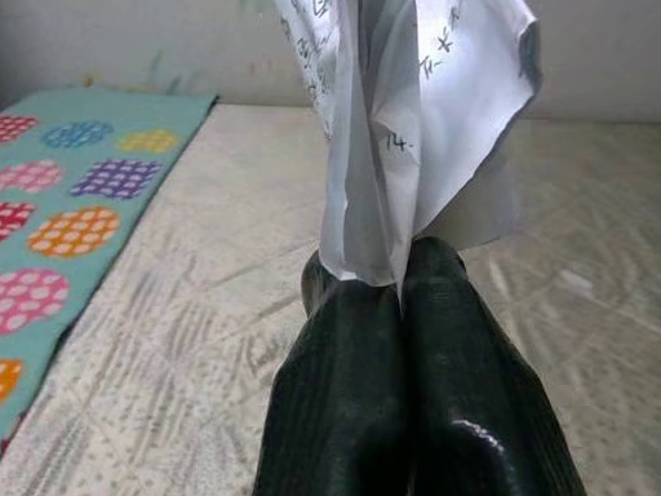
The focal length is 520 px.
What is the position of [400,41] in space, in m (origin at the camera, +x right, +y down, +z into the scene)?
(0.012, -0.036, 0.092)

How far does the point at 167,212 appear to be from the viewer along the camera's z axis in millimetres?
843

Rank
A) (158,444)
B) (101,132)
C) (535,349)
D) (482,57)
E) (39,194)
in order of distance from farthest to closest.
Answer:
(101,132) → (39,194) → (535,349) → (158,444) → (482,57)

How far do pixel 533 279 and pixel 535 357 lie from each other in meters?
0.156

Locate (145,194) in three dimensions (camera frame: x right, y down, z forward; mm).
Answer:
(-310, -89, 881)

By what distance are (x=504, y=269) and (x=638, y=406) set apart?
0.250 meters

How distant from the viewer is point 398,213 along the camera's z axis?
8.3 cm

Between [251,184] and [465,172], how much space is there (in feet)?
2.820

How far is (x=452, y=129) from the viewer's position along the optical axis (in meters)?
0.095

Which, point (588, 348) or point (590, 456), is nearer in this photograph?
point (590, 456)

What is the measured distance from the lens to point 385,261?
7.9cm

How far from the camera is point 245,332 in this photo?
62.8 cm

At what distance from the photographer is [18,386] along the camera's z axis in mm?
549

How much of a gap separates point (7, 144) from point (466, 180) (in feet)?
3.693

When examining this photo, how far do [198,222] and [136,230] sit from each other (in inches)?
3.60

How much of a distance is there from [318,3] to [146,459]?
0.480m

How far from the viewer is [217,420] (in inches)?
20.73

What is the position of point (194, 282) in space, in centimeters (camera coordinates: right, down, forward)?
(-18.1, 4.6, 70.3)

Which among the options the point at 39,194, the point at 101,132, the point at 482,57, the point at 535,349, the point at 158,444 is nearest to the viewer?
the point at 482,57

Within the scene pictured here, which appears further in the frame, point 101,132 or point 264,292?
point 101,132

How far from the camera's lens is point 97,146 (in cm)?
101.1

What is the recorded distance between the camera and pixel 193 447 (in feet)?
1.641
